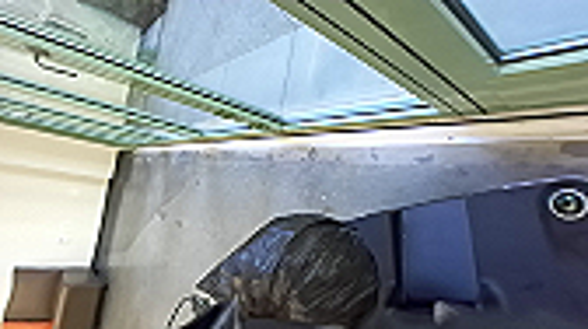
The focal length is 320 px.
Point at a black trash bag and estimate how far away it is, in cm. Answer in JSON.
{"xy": [299, 274], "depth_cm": 59.6}
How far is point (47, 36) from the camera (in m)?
1.008
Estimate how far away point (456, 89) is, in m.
0.796
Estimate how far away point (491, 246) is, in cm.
64.7
